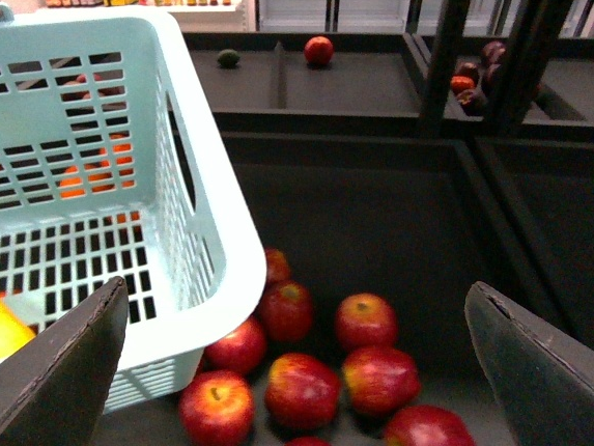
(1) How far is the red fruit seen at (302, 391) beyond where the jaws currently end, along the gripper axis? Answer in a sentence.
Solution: Depth-wise, along the approach, the red fruit seen at (302, 391) lies in front of the fingers by 7.2 inches.
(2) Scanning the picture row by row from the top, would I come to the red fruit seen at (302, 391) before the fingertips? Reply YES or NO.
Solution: NO.
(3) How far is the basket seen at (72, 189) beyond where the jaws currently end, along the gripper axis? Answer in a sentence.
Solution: Depth-wise, along the approach, the basket seen at (72, 189) lies in front of the fingers by 10.8 inches.
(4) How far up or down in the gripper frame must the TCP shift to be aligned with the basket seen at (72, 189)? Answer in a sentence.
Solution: For the arm to point straight at the basket seen at (72, 189), its up/down shift in gripper coordinates is 4.7 inches down.
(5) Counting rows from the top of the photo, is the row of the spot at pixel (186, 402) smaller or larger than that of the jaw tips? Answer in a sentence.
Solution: The row number is larger for the spot at pixel (186, 402).
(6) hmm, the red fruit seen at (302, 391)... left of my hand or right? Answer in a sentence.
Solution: To center on the red fruit seen at (302, 391), the arm must translate right.
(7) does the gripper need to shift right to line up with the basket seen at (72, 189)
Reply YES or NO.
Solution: NO
